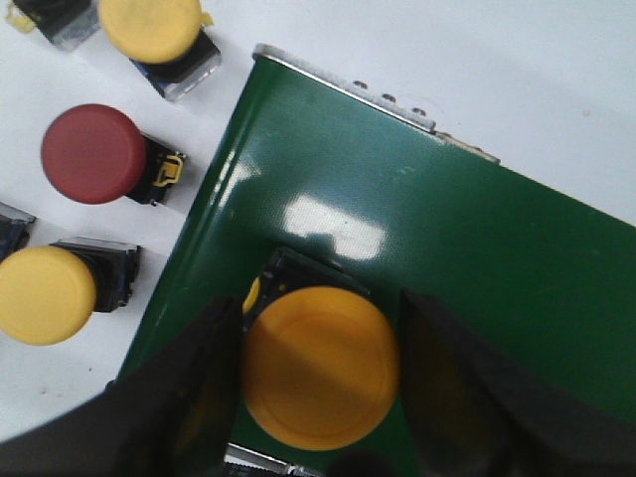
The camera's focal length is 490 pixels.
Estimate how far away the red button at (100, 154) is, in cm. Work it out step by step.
Physical size ≈ 3.7 cm
Endpoints: (42, 154), (145, 154)
Apparent size = 145 - 42 = 103 px
Distance from the camera = focal length * physical size / apparent size = 490 * 3.7 / 103 = 17.6 cm
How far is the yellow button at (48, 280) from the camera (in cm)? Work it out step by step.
Physical size ≈ 3.6 cm
Endpoints: (48, 246), (48, 343)
Apparent size = 343 - 246 = 97 px
Distance from the camera = focal length * physical size / apparent size = 490 * 3.6 / 97 = 18.2 cm
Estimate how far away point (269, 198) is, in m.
0.197
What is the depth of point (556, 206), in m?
0.209
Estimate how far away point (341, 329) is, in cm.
11.8
